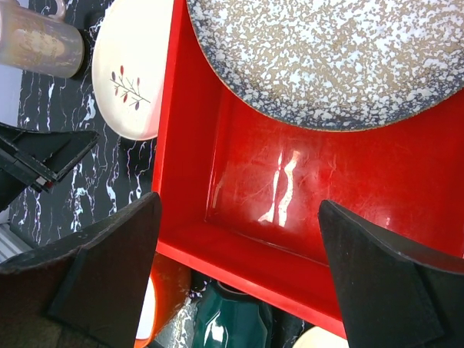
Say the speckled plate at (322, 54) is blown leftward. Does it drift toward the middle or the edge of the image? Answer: the middle
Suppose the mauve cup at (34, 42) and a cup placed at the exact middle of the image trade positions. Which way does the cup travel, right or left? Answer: left
